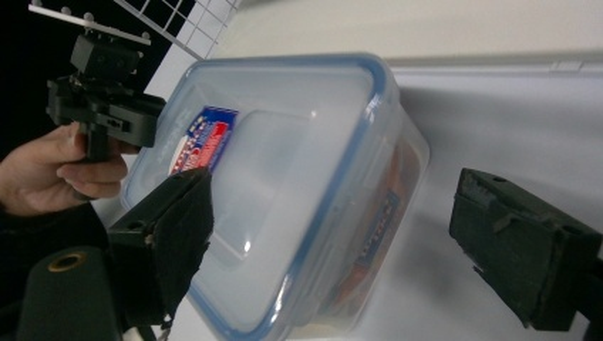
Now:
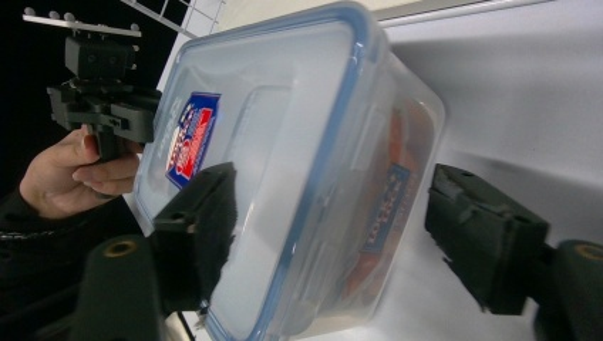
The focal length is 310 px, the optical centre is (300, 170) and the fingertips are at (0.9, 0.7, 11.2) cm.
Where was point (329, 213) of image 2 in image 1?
[341, 221]
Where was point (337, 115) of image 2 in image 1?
[354, 144]
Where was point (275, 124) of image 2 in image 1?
[291, 145]
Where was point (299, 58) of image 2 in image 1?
[318, 92]
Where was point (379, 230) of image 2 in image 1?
[370, 247]
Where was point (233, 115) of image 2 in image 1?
[249, 132]
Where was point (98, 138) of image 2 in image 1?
[90, 137]
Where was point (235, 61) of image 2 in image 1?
[251, 87]
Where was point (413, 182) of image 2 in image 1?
[400, 208]
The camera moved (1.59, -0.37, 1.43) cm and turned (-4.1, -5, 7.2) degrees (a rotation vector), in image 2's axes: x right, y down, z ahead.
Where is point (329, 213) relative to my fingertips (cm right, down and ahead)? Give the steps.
In image 1: (341, 221)
Lens distortion: small
Without the rotation = (341, 221) rotated by (4.1, 5, -7.2) degrees = (373, 192)
Shift in x = 373 - 329 = 44 px
Pixels from centre = 373 - 300 = 73 px
Depth = (focal length * move right - pixels from centre * move ahead) / shift = (310 * 1.59 - 73 * 1.43) / 44 = (492.9 - 104.39) / 44 = 388.51 / 44 = 8.8 cm
Right of the camera = (x - centre x) * depth / focal length = (329 - 300) * 8.8 / 310 = 0.8 cm
Down from the camera = (y - centre y) * depth / focal length = (213 - 170) * 8.8 / 310 = 1.2 cm
Offset = (right, down, depth) - fingertips = (0.8, 1.2, 8.8) - (0.9, 0.7, 11.2) = (-0.1, 0.5, -2.4) cm
Would closing now pinch that exact spot? yes
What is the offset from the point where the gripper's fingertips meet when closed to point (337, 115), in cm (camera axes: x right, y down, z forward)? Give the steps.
In image 1: (354, 144)
Lens distortion: small
Without the rotation = (354, 144) rotated by (4.1, 5, -7.2) degrees = (378, 112)
Shift in x = 378 - 337 = 41 px
Pixels from centre = 378 - 300 = 78 px
Depth = (focal length * move right - pixels from centre * move ahead) / shift = (310 * 1.59 - 78 * 1.43) / 41 = (492.9 - 111.54) / 41 = 381.36 / 41 = 9.3 cm
Right of the camera = (x - centre x) * depth / focal length = (337 - 300) * 9.3 / 310 = 1.1 cm
Down from the camera = (y - centre y) * depth / focal length = (115 - 170) * 9.3 / 310 = -1.7 cm
Offset = (right, down, depth) - fingertips = (1.1, -1.7, 9.3) - (0.9, 0.7, 11.2) = (0.2, -2.4, -1.9) cm
Would closing now pinch that exact spot? no
